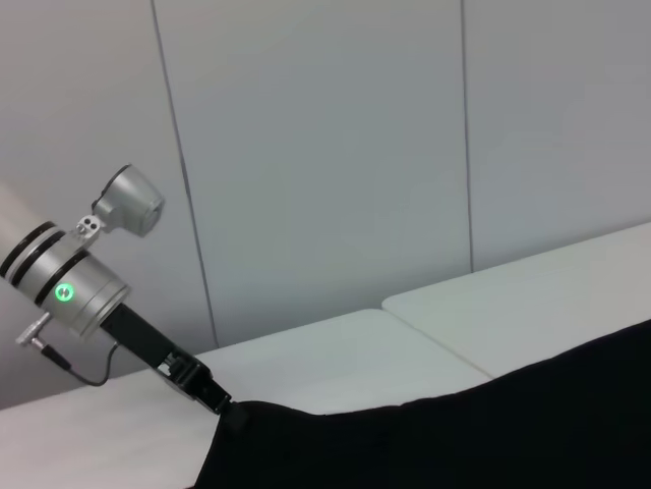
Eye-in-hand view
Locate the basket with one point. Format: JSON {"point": null}
